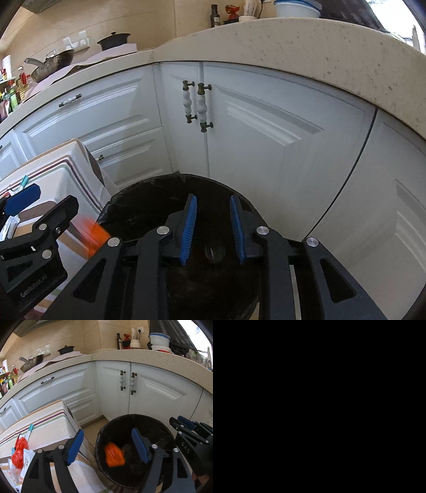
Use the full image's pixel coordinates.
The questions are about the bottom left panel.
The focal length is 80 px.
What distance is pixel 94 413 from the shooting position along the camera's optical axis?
0.921 meters

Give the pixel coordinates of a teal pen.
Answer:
(29, 431)

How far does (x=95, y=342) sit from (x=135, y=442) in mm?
946

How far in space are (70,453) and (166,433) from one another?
0.317m

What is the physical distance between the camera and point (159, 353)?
0.591 feet

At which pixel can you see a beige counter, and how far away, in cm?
[146,356], 23.1 cm

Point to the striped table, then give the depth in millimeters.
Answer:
(53, 421), 224 millimeters

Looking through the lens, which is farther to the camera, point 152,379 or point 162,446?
point 152,379

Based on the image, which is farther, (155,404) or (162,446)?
(155,404)

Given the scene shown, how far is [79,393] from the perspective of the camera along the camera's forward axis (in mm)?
699

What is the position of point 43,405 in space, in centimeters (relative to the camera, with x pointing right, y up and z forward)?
(-55.1, 2.9, 53.9)

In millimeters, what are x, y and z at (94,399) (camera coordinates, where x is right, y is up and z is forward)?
(-131, 104, 823)

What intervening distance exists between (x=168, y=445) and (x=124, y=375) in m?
0.400

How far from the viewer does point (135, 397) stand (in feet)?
1.396

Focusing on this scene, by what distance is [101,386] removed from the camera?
0.701 meters

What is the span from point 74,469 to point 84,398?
2.291 ft

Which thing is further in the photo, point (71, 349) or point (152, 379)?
point (71, 349)

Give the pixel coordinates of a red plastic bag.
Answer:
[18, 454]

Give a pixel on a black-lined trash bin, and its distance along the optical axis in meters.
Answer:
(165, 426), 0.252 meters

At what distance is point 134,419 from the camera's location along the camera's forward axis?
319 mm

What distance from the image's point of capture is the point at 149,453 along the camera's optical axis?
67 millimetres

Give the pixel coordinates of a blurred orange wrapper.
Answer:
(114,455)

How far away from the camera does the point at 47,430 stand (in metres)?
0.192
